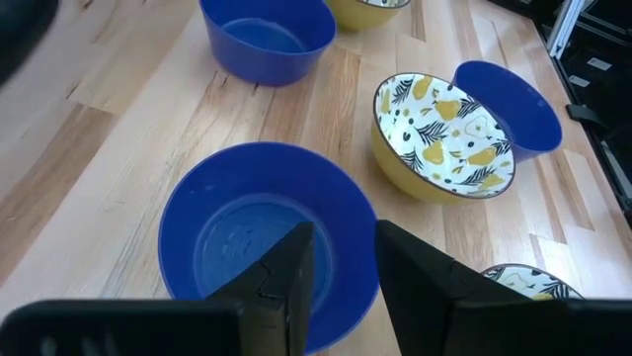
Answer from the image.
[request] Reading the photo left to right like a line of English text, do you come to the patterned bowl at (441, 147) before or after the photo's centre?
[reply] after
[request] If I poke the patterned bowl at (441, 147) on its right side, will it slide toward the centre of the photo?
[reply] yes
